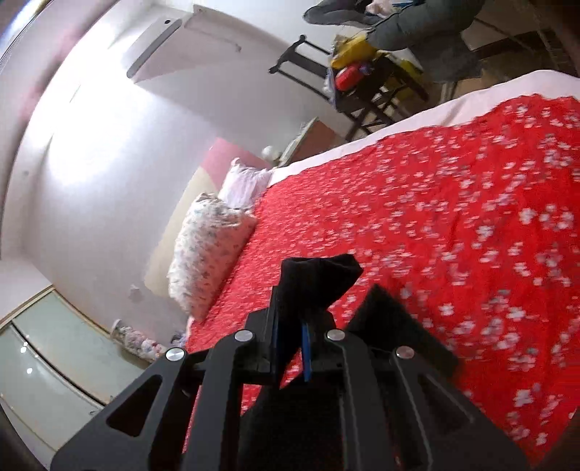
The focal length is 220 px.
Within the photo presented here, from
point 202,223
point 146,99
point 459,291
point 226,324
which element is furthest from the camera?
point 146,99

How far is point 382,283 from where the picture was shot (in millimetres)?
213

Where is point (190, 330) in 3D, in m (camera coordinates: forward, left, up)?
(1.398, 0.724, -0.687)

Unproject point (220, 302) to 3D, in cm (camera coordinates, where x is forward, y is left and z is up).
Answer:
(100.2, 33.5, -31.9)

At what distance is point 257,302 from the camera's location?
0.532 m

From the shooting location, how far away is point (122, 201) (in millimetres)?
1623

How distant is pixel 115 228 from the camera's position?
1.643 m

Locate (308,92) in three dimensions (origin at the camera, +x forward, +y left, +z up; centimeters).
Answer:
(176.3, -16.4, 131.7)

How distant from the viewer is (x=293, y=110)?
176.8cm

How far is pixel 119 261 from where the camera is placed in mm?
1693

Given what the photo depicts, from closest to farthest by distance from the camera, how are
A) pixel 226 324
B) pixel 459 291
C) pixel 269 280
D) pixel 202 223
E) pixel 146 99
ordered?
pixel 459 291 → pixel 269 280 → pixel 226 324 → pixel 202 223 → pixel 146 99

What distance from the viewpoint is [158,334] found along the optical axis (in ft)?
6.091

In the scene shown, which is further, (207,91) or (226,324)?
(207,91)

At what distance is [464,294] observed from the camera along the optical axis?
0.118 meters

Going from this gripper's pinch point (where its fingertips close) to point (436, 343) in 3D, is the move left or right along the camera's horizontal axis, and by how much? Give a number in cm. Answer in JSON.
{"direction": "right", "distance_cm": 9.4}

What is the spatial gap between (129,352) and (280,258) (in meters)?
2.419

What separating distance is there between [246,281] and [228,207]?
0.523 meters

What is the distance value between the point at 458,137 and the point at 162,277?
207.1 cm

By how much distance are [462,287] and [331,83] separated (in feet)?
4.689

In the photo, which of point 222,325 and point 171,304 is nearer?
point 222,325

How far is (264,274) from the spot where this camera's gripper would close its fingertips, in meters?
0.480

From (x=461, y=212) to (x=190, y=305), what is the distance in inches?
50.17

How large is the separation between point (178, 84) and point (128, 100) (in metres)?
0.557

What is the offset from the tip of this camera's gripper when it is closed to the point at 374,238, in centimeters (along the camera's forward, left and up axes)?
(13.8, -10.3, 3.3)

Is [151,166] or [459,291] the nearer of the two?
[459,291]

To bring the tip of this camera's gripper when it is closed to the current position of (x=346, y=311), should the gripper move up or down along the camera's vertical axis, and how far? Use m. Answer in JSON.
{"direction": "down", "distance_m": 0.048}

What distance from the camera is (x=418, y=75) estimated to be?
3.482 feet
